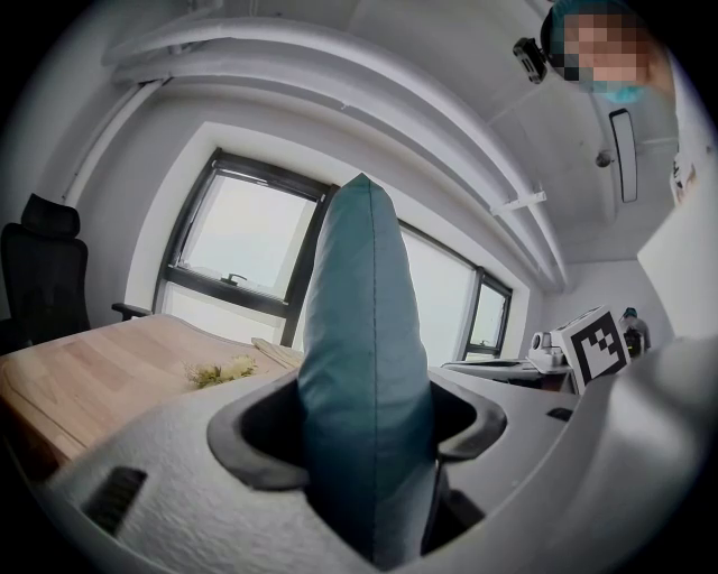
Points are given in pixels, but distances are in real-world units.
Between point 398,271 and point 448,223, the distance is one hundred thirty-one centimetres.
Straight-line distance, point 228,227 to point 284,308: sixty-eight centimetres.
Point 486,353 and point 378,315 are two hundred fifty-seven centimetres apart.
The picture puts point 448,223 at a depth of one hundred fourteen centimetres.
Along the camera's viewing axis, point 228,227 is ninety-three centimetres out.
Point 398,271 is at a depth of ten centimetres.
